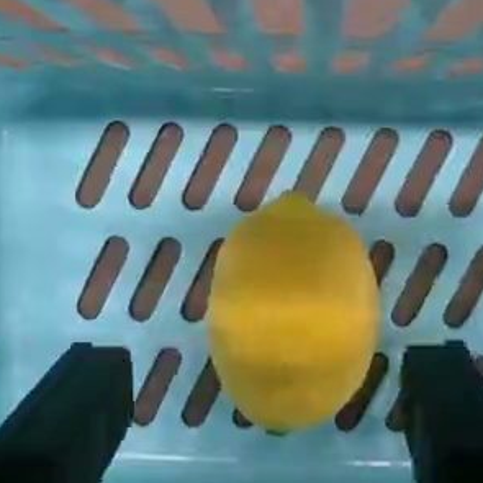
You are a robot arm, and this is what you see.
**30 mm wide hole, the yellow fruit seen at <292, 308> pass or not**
No

